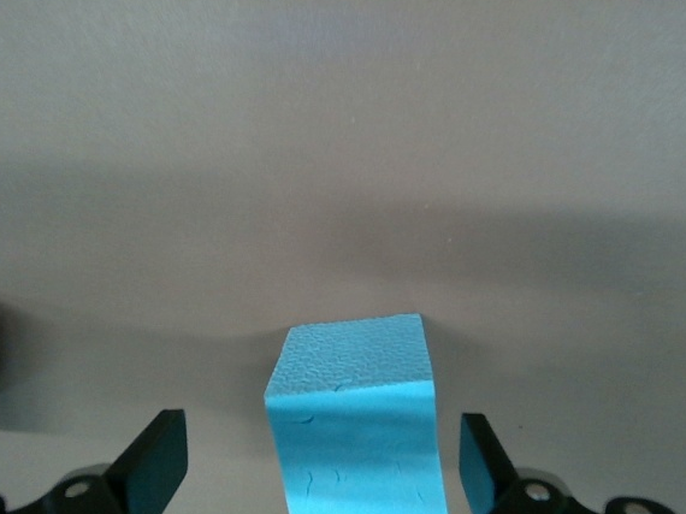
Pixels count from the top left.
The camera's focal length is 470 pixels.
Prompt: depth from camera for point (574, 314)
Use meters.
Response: 0.202m

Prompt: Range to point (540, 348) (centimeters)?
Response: 20.7cm

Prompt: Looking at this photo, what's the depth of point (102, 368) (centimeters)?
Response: 22.3cm

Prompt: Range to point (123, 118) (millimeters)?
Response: 191mm

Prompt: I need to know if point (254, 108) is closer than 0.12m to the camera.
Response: Nope

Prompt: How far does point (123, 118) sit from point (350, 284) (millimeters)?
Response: 116mm

